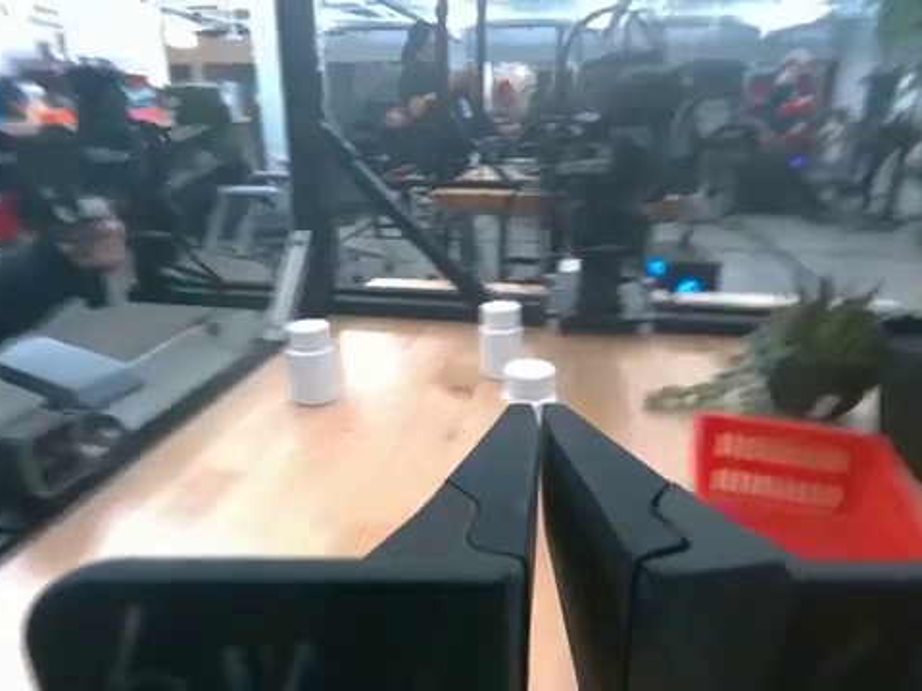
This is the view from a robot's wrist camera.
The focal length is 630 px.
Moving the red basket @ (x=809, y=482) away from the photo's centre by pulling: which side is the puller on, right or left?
right
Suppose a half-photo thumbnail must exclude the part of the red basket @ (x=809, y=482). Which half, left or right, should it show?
left
